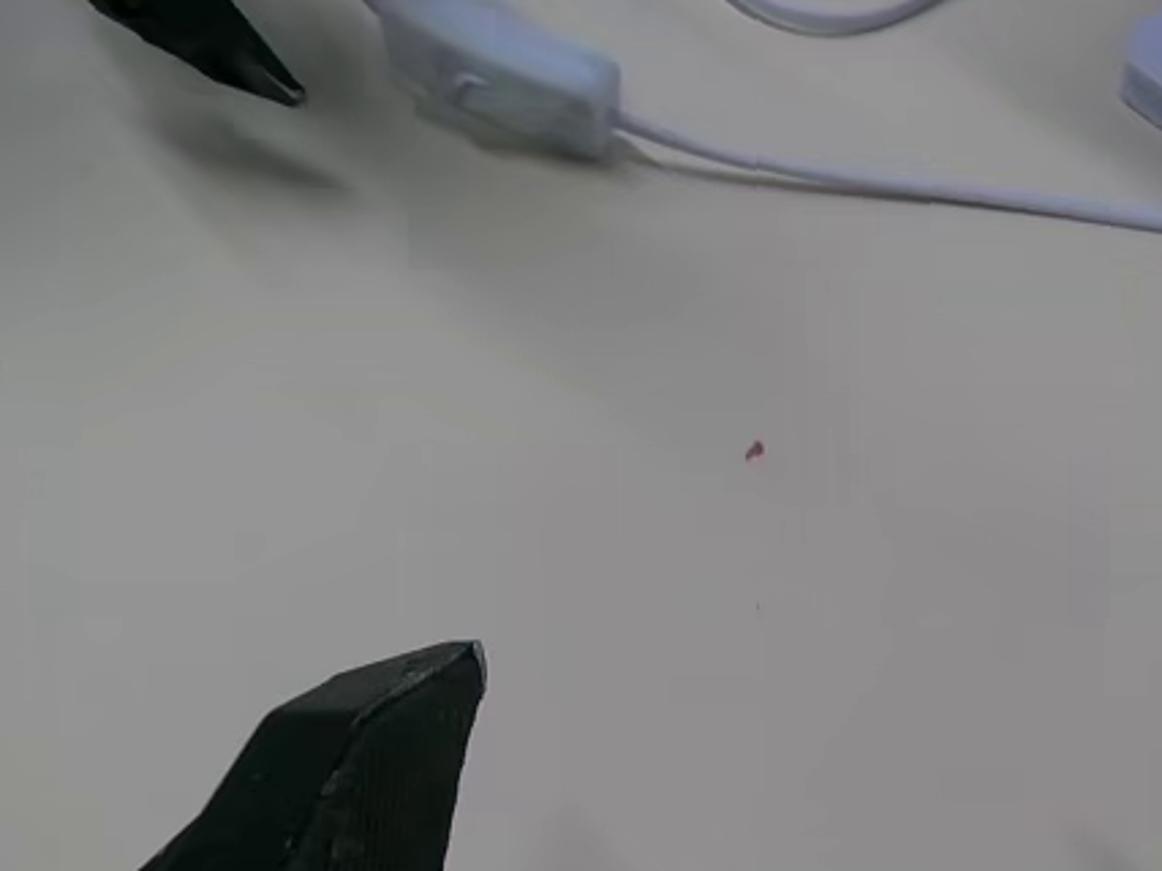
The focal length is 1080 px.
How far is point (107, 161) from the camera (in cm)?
26.5
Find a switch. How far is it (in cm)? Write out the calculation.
Pixel: (515, 88)
Opposite edges: (381, 18), (610, 133)
Span in pixels = √((610 - 381)² + (133 - 18)²) = 256 px
True span ≈ 6.3 cm
Distance = focal length · true span / span in pixels = 1080 · 6.3 / 256 = 26.6 cm
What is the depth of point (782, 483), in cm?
21.7
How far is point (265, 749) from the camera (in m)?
0.072
